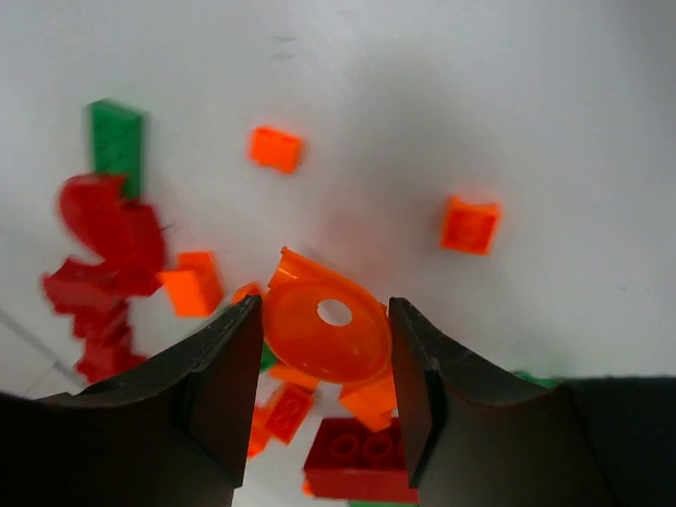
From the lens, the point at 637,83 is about 4.4 inches away.
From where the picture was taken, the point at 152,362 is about 3.5 inches away.
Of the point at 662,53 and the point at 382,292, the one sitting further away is the point at 382,292.
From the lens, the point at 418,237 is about 5.9 inches away.
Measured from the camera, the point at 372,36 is 4.8 inches away.
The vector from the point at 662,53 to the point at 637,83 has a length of 0.3 inches.
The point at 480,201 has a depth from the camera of 5.4 inches.
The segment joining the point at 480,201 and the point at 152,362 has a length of 4.2 inches.
